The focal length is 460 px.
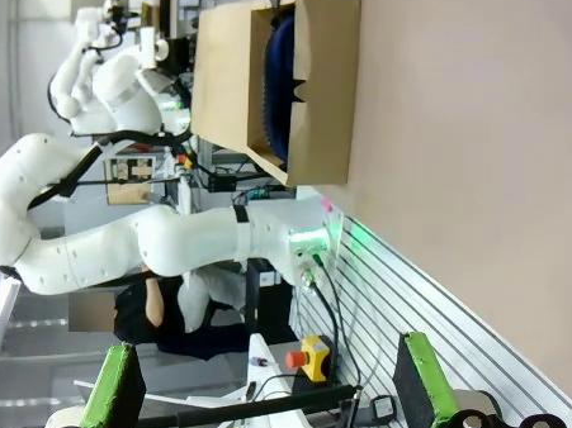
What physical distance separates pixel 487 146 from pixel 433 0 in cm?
15.5

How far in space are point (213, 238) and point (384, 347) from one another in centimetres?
38.4

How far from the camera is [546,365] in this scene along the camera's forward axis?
30.4 centimetres

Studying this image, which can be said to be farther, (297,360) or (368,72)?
(297,360)

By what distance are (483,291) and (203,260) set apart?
618 millimetres

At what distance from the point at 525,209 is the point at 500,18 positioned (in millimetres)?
154

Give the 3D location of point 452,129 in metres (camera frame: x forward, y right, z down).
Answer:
(0.403, 0.153, -0.078)

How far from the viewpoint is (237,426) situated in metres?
1.258

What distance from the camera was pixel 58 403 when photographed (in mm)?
3421

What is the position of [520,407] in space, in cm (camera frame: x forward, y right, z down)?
(47.8, 29.0, 22.8)

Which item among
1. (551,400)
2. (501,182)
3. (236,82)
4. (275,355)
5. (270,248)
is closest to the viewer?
(501,182)

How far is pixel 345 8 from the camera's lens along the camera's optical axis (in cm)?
51.7

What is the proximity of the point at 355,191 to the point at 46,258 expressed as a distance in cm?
58.8

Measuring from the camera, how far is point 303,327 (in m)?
1.121

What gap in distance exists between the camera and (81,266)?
31.78 inches

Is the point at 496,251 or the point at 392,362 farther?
the point at 392,362

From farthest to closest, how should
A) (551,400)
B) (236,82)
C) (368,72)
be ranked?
(236,82)
(368,72)
(551,400)

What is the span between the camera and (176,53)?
83.5 centimetres

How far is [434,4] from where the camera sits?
0.401 metres

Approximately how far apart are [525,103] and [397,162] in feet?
0.621

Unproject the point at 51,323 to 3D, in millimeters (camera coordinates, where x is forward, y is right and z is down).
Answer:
(4396, -2493, 1168)

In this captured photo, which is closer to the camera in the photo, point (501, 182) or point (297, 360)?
point (501, 182)

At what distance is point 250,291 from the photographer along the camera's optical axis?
8.717ft
